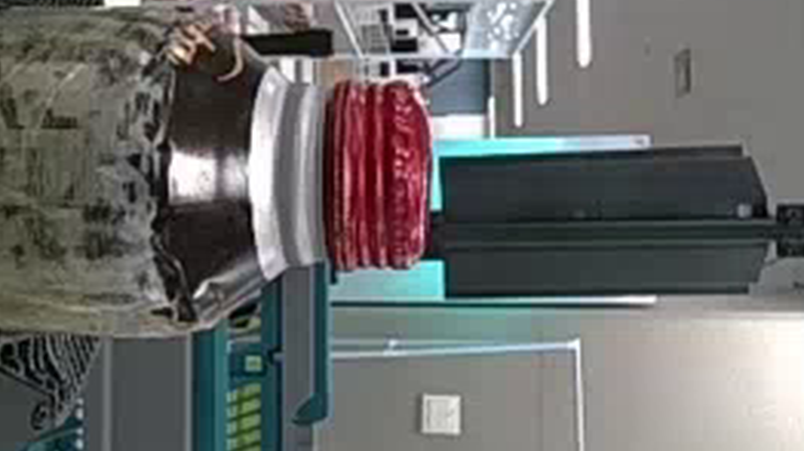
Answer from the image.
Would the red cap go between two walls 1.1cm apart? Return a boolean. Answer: False
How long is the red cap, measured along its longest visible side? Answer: 4.0cm
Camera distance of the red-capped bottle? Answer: 11.6cm
